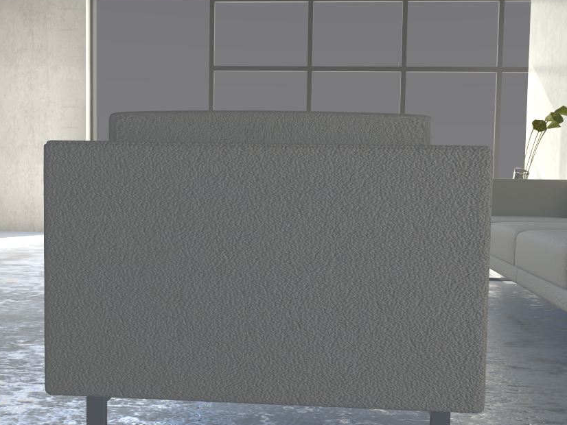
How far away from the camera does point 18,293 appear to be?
290 cm

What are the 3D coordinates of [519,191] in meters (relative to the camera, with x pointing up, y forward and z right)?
(0.12, 3.45, 1.35)

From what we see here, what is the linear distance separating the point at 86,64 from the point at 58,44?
355 millimetres

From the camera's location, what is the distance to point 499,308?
2654mm

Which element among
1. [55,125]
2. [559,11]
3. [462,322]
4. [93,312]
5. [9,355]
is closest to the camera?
[462,322]

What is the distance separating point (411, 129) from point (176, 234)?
44cm

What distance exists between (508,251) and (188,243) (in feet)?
5.84

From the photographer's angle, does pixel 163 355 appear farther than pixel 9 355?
No

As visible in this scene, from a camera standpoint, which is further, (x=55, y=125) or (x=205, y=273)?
(x=55, y=125)

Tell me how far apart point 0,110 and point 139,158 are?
6177 millimetres

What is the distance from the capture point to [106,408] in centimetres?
107

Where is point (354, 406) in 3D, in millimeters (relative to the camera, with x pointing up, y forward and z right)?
(-322, 1002, 118)

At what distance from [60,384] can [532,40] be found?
4.95 meters

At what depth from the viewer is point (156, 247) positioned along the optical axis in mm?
1025

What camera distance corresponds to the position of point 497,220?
298 cm

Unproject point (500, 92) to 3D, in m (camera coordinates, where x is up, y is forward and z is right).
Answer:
(1.22, 6.10, 2.19)

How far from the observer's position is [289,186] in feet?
3.27

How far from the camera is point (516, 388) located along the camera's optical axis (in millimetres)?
1586

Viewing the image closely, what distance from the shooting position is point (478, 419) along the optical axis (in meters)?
1.36

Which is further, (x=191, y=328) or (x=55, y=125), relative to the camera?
(x=55, y=125)

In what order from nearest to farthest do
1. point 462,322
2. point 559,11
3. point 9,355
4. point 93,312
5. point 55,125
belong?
point 462,322 < point 93,312 < point 9,355 < point 559,11 < point 55,125

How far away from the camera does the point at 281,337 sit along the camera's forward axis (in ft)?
3.31

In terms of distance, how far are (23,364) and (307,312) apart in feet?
3.69
